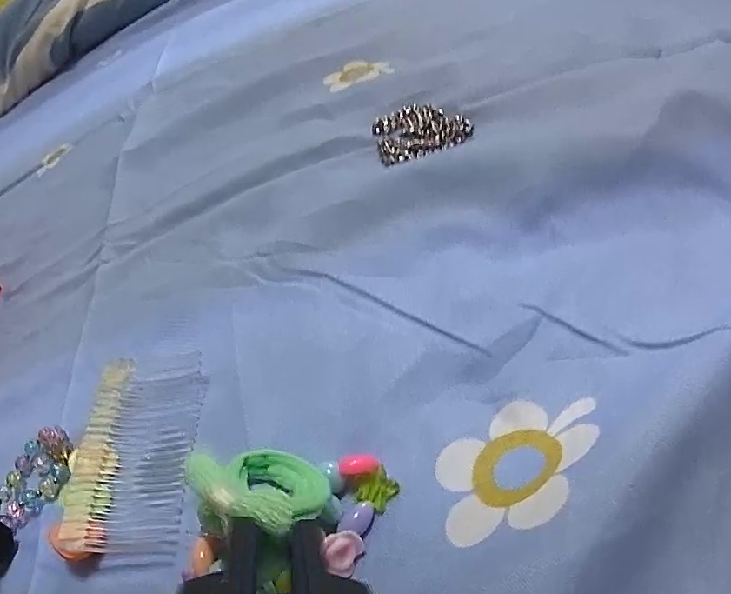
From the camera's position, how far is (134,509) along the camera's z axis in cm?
16.4

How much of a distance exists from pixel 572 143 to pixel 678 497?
0.535 feet

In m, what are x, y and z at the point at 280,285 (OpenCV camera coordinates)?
(-0.035, -0.005, 0.223)

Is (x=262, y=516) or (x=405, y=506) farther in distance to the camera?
(x=405, y=506)

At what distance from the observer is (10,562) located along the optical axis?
160 mm

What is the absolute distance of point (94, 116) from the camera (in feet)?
1.678

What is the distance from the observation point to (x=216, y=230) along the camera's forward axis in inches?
10.73

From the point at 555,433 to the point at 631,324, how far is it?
0.153 feet

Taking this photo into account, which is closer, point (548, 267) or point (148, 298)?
point (548, 267)

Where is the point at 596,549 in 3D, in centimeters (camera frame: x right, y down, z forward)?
(5.6, 5.4, 10.6)

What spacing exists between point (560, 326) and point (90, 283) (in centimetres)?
25.2

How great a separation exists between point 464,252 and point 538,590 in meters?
0.127

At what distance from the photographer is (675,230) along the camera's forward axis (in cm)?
17.8

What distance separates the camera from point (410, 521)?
5.29 inches

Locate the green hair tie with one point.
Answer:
[264, 487]

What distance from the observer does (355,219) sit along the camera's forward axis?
9.38 inches

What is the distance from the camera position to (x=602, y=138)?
0.215m

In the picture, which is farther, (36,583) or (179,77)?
(179,77)
